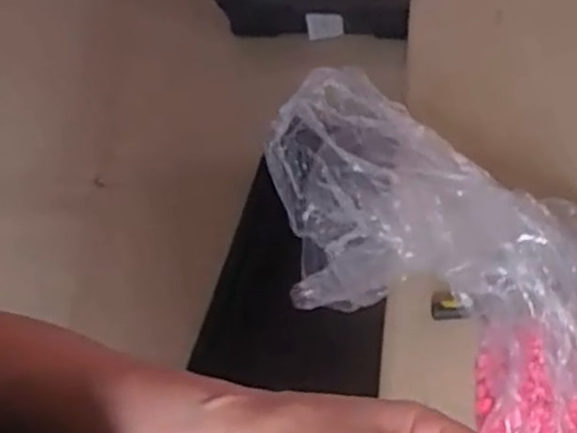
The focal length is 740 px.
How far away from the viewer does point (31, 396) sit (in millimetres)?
369

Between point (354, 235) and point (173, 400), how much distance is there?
24.7 centimetres

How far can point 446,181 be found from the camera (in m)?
0.56

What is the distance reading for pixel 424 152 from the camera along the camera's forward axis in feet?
1.84

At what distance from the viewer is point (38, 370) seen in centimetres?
38.7

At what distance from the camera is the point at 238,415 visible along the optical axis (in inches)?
12.92

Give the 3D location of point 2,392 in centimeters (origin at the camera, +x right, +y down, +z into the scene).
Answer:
(-12.6, 8.2, 37.3)

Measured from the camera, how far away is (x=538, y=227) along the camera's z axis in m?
0.50

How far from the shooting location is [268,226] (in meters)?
1.22

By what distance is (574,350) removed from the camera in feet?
1.64

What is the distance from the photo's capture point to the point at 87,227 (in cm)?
156.1

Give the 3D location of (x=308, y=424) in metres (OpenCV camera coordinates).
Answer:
(0.009, 0.087, 0.308)

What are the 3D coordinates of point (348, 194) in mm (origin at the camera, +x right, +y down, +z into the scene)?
(47, -15, 559)
